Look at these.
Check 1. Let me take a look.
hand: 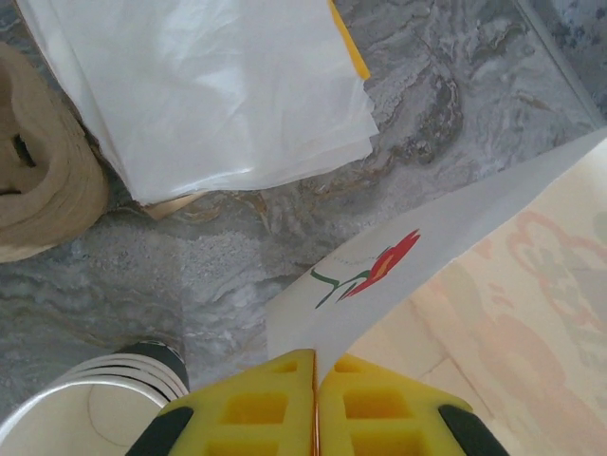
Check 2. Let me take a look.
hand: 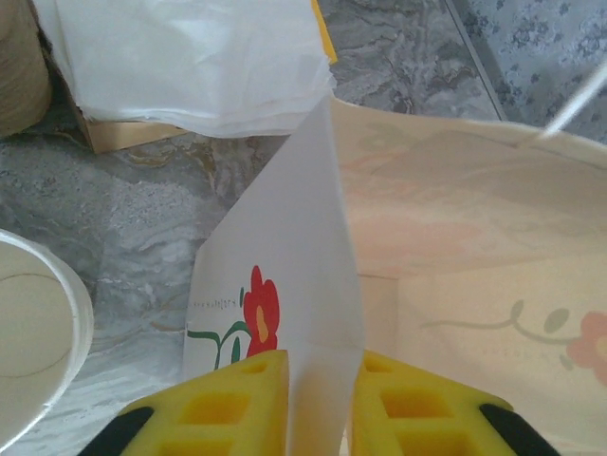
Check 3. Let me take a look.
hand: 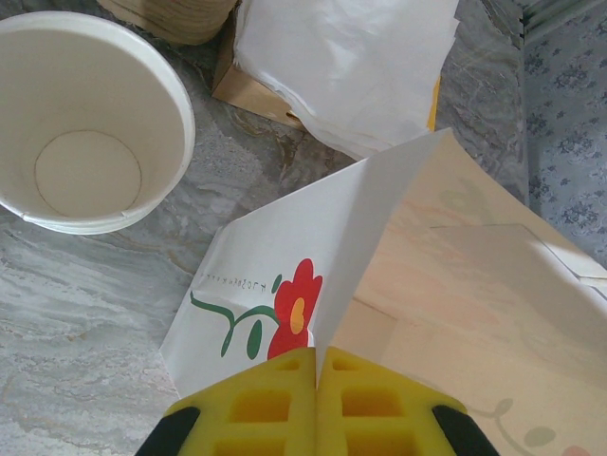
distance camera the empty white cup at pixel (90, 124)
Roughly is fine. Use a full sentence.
The camera sees the empty white cup at pixel (90, 124) at a depth of 236 mm.
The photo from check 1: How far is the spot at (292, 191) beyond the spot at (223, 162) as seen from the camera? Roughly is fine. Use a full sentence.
Along the optical axis, the spot at (292, 191) is offset behind the spot at (223, 162) by 69 mm.
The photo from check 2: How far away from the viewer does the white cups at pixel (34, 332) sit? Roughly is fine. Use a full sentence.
Along the camera's viewing axis, the white cups at pixel (34, 332) are 226 mm out.
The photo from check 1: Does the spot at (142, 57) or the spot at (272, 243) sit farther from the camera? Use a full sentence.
Of the spot at (142, 57) and the spot at (272, 243), the camera is farther from the spot at (272, 243).
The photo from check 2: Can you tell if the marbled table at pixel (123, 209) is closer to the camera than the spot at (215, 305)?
No
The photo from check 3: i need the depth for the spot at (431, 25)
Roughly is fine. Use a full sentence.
From the look of it, the spot at (431, 25) is 391 mm from the camera.
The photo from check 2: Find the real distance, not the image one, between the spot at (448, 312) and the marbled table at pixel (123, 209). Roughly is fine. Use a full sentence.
The spot at (448, 312) and the marbled table at pixel (123, 209) are 272 mm apart.
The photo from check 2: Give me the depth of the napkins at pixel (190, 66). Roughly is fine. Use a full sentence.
The estimated depth of the napkins at pixel (190, 66) from the camera is 294 mm.
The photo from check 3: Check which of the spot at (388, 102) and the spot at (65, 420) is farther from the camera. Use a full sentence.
Of the two, the spot at (388, 102) and the spot at (65, 420), the farther is the spot at (388, 102).
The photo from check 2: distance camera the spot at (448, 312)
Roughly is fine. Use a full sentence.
The spot at (448, 312) appears at a camera distance of 284 mm.
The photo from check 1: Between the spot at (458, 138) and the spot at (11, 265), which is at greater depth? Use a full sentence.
Of the spot at (458, 138) and the spot at (11, 265), the more distant from the viewpoint is the spot at (458, 138).
